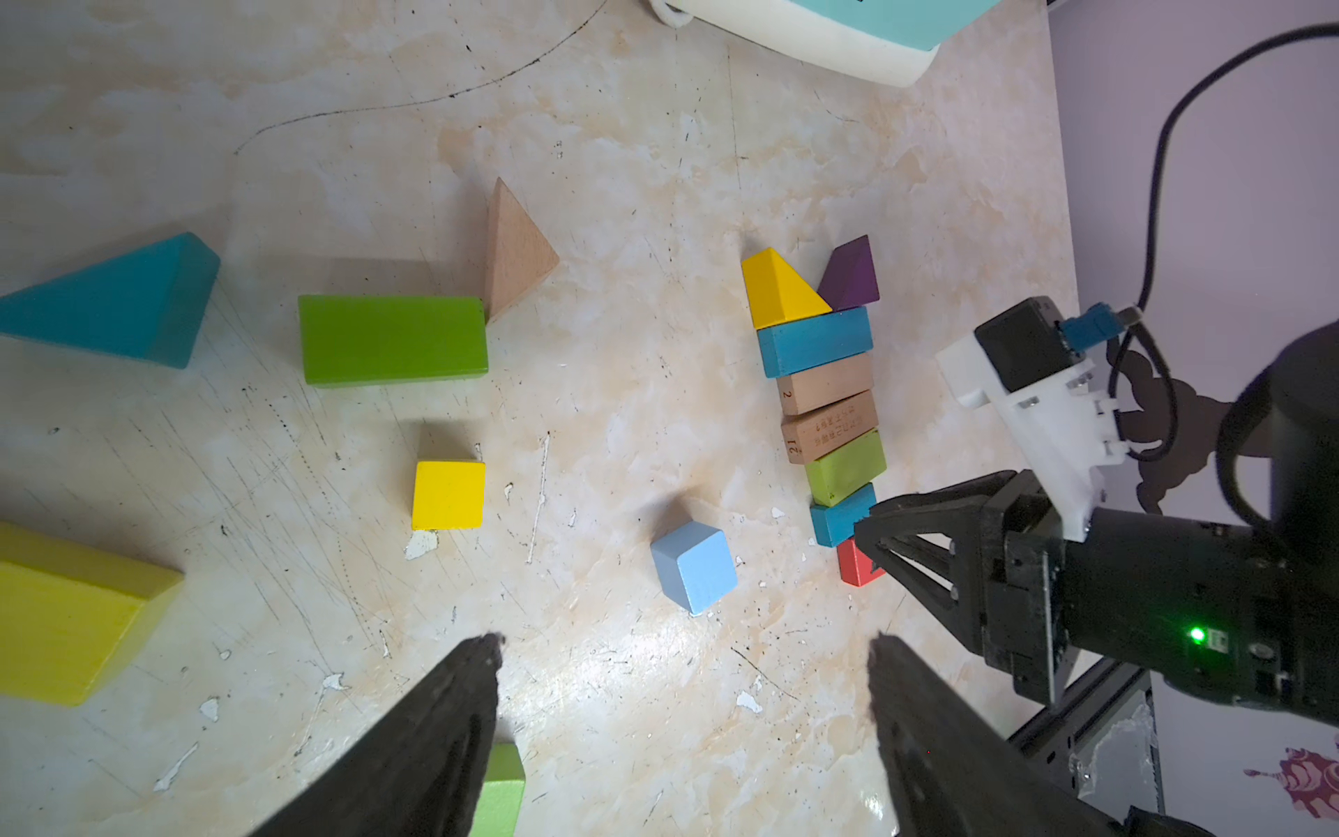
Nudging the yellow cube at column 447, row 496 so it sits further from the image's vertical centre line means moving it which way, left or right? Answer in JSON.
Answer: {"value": "left"}
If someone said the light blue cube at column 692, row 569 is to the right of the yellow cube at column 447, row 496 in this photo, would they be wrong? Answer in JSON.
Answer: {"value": "no"}
